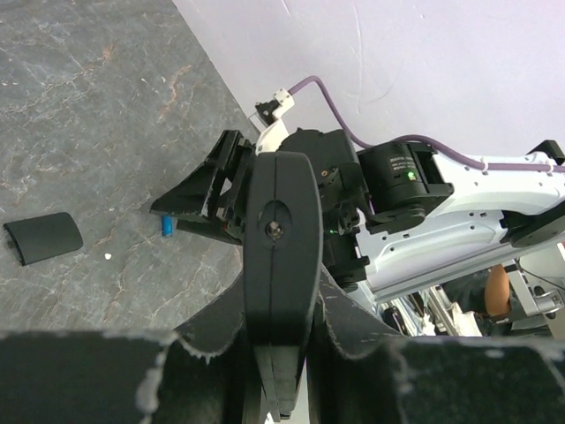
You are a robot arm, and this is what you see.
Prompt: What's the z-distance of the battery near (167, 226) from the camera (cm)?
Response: 46.0 centimeters.

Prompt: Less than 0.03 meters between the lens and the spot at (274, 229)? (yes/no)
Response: No.

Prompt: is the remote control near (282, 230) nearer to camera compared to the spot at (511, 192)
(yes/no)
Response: Yes.

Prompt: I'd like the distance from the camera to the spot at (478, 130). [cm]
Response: 71.8 centimeters.

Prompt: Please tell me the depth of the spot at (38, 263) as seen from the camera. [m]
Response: 0.328 meters.

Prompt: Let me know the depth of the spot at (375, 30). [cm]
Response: 69.8 centimeters.

